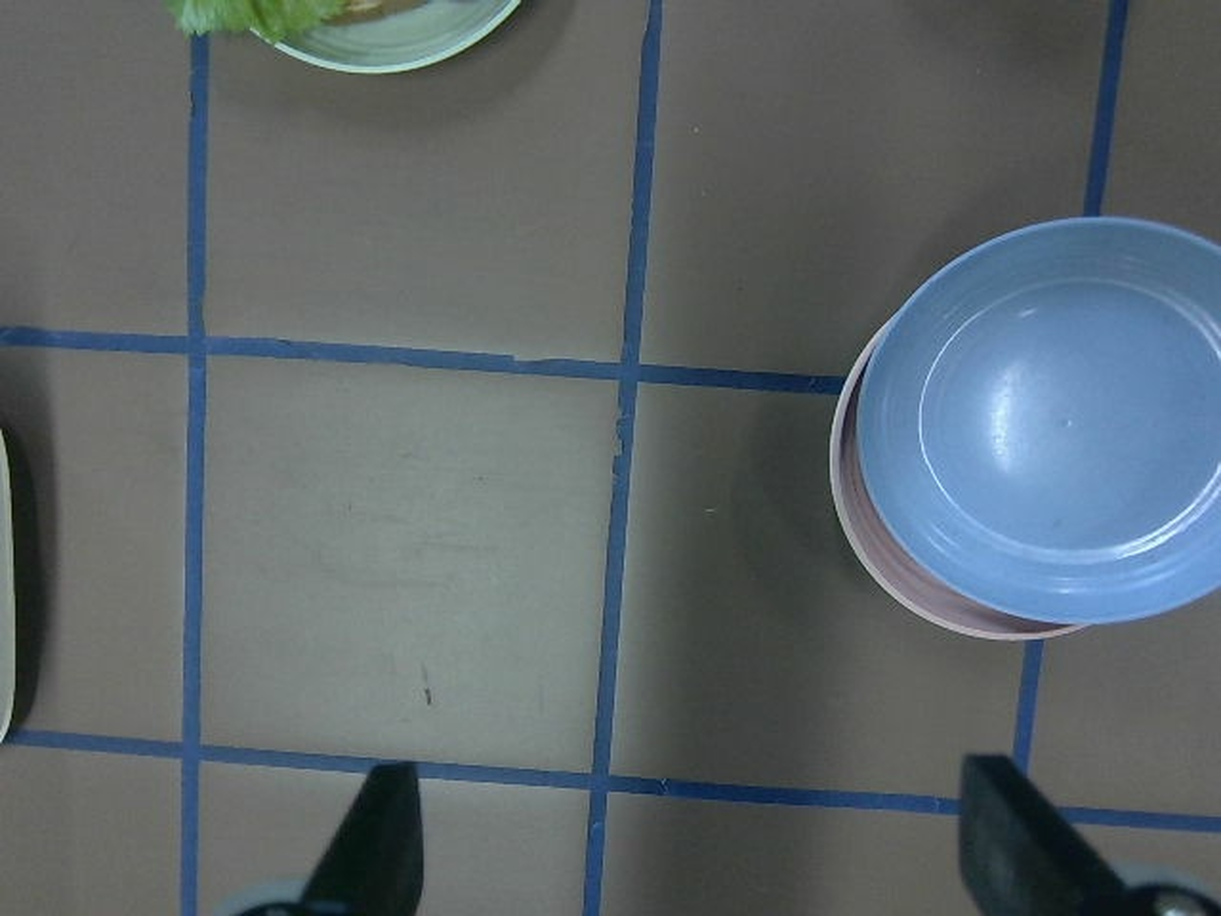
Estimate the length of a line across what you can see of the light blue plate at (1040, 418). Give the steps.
Actual span ≈ 20.2 cm
Edges: (1039, 226), (1039, 619)
Span in the image = 619 − 226 = 393 px
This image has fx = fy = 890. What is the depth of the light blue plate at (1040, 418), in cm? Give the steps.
Distance = focal length × actual span / span in the image = 890 × 20.2 / 393 = 45.7 cm
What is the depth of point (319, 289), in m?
0.495
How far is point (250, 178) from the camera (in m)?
0.485
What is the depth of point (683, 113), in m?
0.475
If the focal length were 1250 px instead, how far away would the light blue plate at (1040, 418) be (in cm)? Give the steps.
Distance = focal length × actual span / span in the image = 1250 × 20.2 / 393 = 64.2 cm
